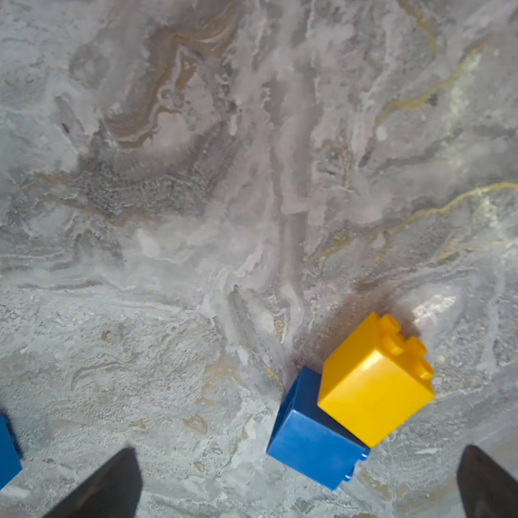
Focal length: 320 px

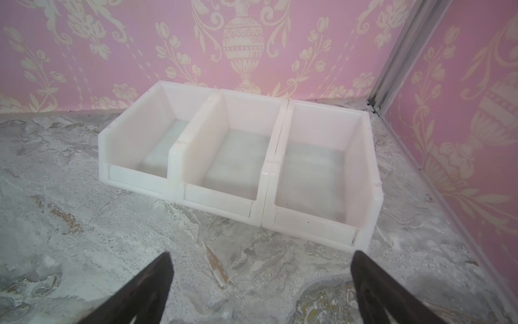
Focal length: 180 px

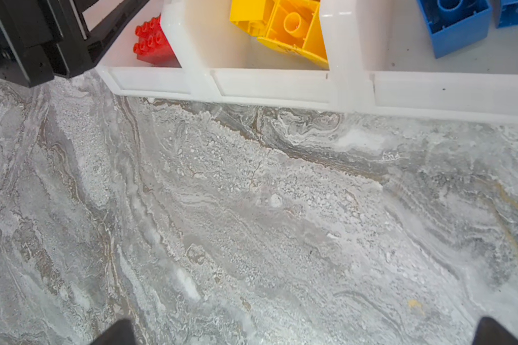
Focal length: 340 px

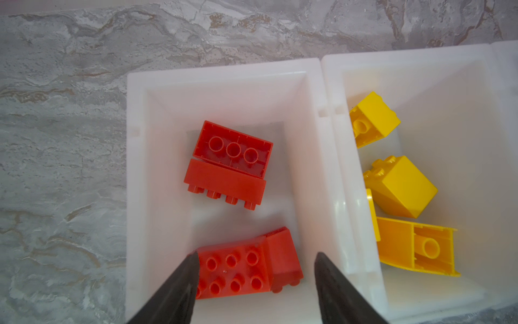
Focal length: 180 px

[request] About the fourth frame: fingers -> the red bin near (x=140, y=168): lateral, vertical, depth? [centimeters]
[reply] left by 6.4, then up by 3.8, then forward by 2.7
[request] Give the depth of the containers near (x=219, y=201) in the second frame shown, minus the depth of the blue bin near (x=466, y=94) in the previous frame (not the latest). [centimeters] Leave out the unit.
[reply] 4.6
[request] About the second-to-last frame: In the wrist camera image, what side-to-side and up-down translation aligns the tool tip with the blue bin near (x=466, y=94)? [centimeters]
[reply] right by 8.9, then up by 2.7
